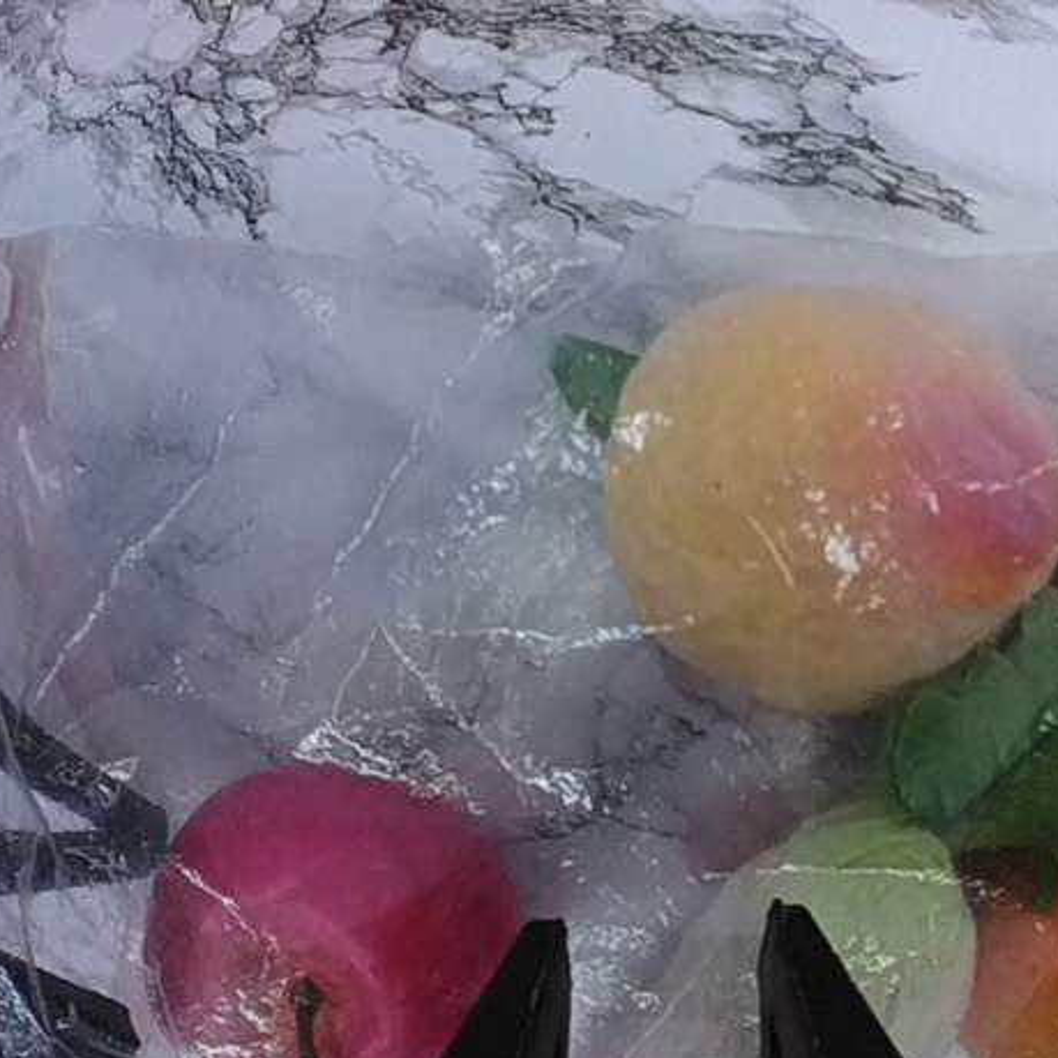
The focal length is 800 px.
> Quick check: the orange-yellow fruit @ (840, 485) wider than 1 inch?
Yep.
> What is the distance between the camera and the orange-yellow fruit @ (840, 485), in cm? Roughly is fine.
Somewhere near 10 centimeters.
